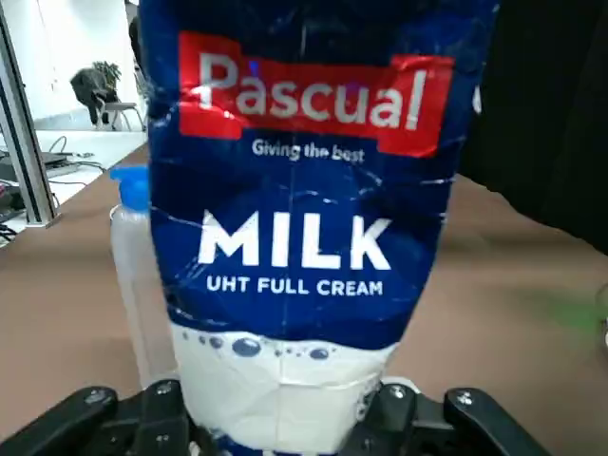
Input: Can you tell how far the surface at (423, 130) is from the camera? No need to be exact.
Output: 70 mm
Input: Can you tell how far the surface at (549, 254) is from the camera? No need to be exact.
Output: 741 mm
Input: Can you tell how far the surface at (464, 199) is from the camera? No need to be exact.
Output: 1029 mm
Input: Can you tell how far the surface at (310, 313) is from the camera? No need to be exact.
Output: 78 mm
